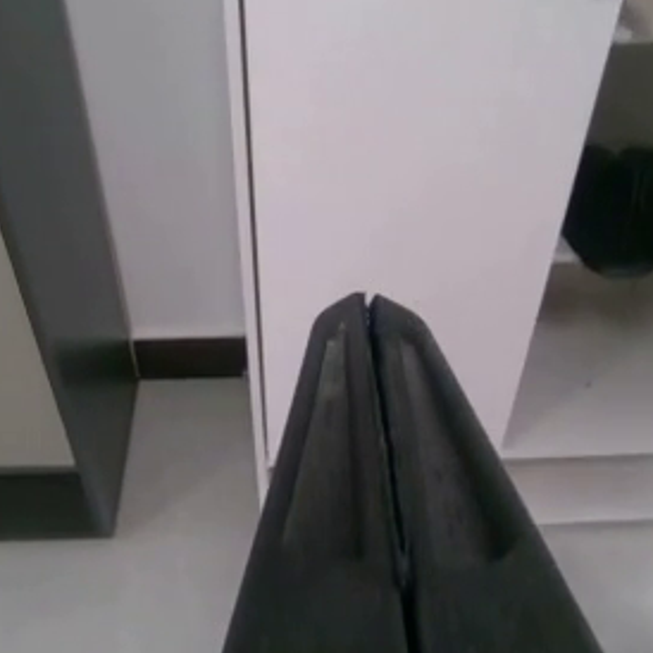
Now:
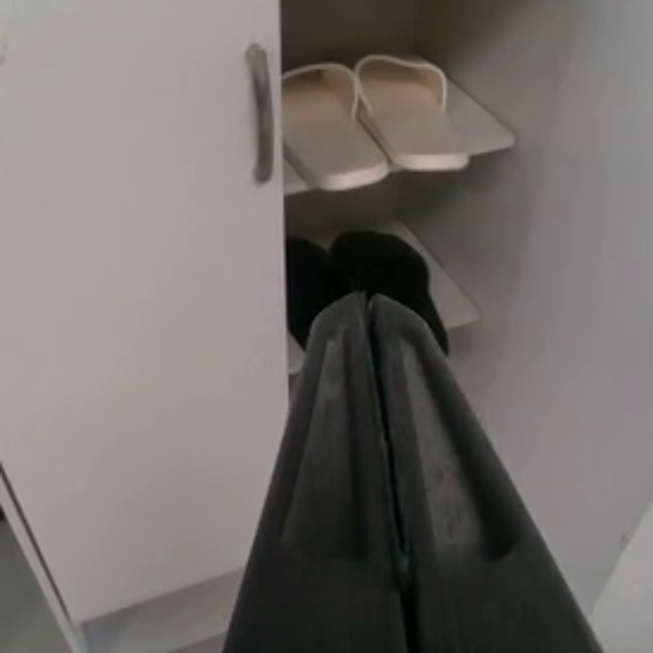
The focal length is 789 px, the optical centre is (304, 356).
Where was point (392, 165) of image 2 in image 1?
out of view
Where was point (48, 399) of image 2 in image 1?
[328, 190]
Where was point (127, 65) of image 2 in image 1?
out of view
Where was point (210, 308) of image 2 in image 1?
[510, 130]
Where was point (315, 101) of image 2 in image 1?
out of view
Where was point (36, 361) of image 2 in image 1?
[330, 141]
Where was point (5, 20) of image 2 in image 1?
out of view
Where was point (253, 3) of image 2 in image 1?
out of view
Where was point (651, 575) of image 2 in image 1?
out of view
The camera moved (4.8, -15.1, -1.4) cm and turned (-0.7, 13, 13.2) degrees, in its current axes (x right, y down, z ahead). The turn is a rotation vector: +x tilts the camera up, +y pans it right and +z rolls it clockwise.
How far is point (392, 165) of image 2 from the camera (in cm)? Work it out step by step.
Same point in image 1: out of view, so can't triangulate
Estimated depth ≈ 65.2 cm
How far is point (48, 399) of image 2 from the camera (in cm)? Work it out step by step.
Same point in image 1: (328, 190)
Lens distortion: small
Without the rotation = (328, 190) rotated by (0.7, -13, -13.2) degrees = (107, 196)
Parallax in y = 196 - 399 = -203 px
Pixels from centre = 196 - 356 = -160 px
Depth = (focal length × move down - pixels from centre × move ahead) / parallax = (789 × (-15.1) - (-160) × (-1.4)) / (-203) = (-11913.9 - 224) / (-203) = -12137.9 / (-203) = 59.8 cm
